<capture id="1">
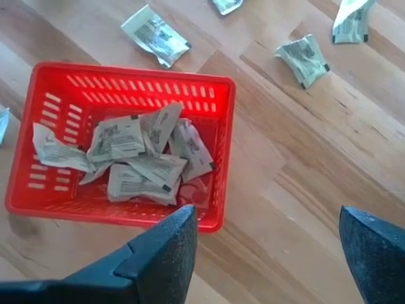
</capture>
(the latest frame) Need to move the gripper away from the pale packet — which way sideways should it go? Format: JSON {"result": "right"}
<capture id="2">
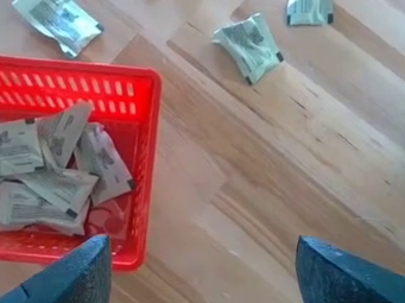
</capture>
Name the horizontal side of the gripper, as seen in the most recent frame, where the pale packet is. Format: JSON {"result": "left"}
